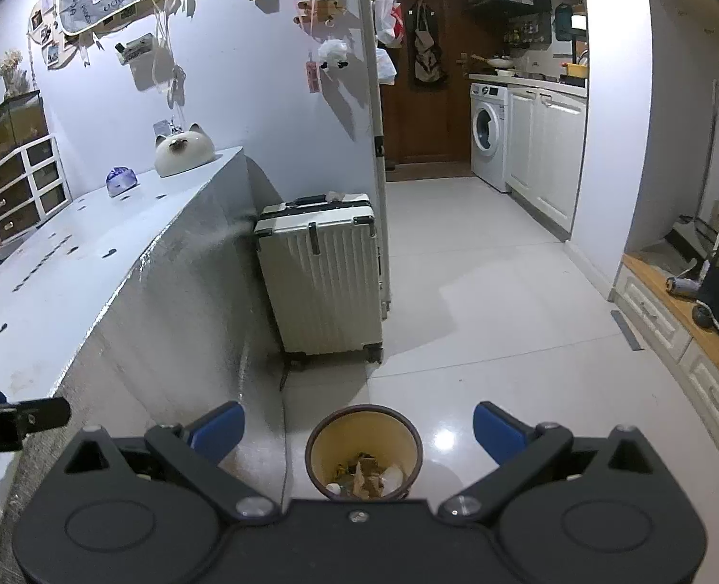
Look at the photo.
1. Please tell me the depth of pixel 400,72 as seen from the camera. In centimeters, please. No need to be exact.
about 260 centimeters
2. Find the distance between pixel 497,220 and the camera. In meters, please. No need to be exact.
about 2.09 meters
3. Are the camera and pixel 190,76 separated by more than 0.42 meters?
yes
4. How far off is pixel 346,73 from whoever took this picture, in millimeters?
about 906 millimeters
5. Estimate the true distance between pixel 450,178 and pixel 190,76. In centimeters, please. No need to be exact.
about 238 centimeters
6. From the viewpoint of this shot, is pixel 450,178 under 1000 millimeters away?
no
